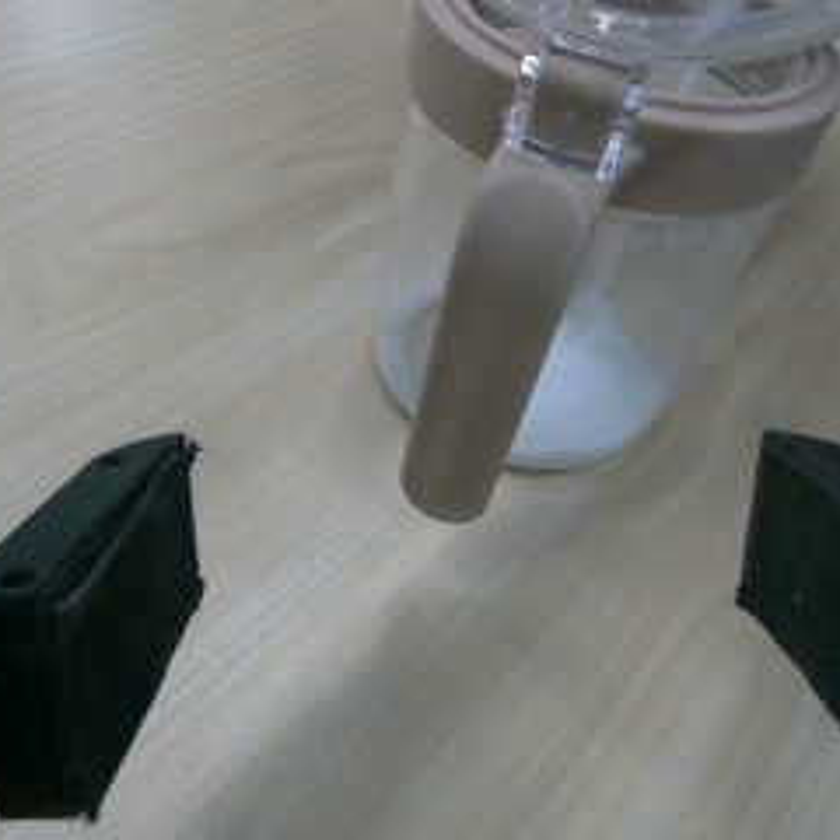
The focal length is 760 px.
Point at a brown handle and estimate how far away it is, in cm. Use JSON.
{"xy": [533, 215], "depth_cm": 10.2}
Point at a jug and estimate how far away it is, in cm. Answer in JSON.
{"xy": [589, 187], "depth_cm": 10.3}
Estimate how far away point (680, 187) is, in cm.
11.9
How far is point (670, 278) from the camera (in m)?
0.141
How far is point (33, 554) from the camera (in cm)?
6.9
